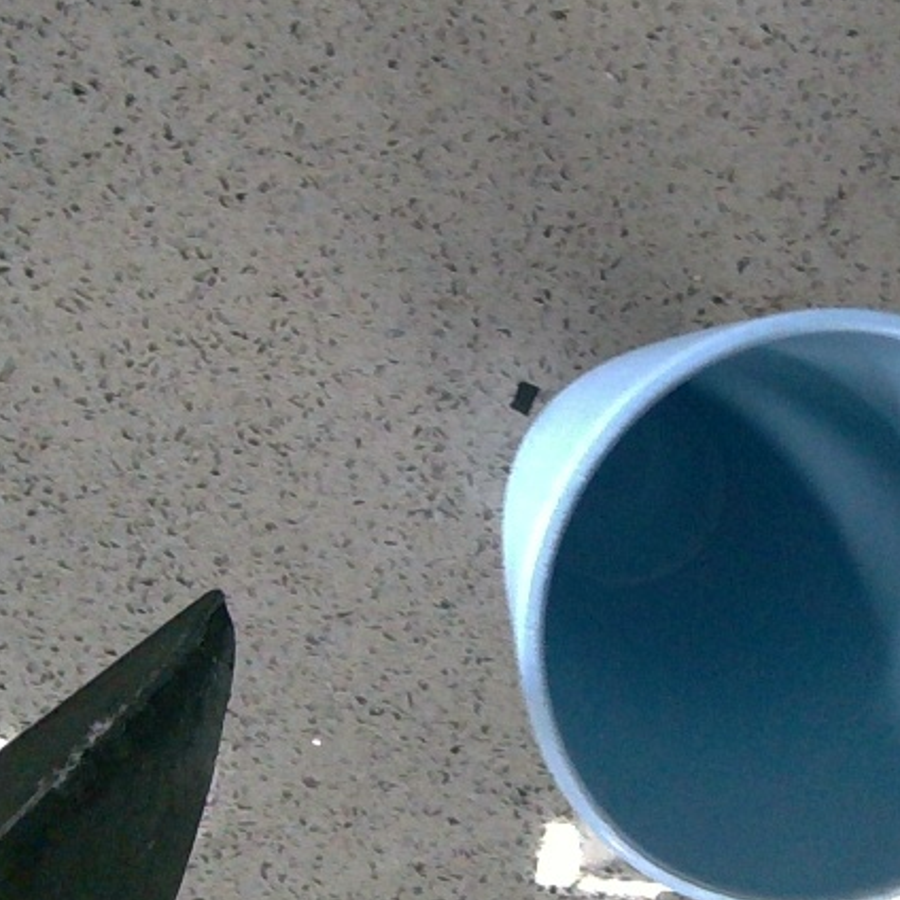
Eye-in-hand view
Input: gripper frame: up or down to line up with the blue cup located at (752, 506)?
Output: Down.
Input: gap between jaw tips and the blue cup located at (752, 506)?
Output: ~11.0 centimetres.
